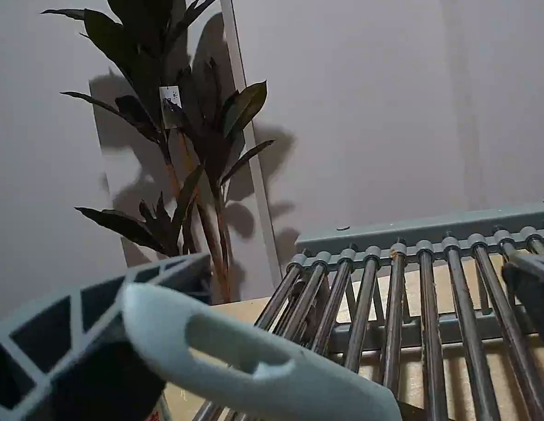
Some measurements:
From the lens, pixel (161, 136) is about 1.45 m away.
The distance from the camera to pixel (284, 97) is 1.69 m.
The segment joining pixel (39, 257) and pixel (34, 191) has a length of 0.27 m.
In camera coordinates, pixel (34, 191) has a depth of 1.88 m.
The camera sees pixel (294, 98) at a depth of 1.68 m.
Between pixel (266, 266) and pixel (39, 257), the lens is nearest to pixel (266, 266).
Along the camera's viewing axis, pixel (344, 139) is 1.69 m out.
